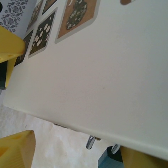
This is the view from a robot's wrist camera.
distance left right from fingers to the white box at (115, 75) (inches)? Best guess: 0.5 inches to the right.
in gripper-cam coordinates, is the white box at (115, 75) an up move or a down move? Up, as the camera sees it.
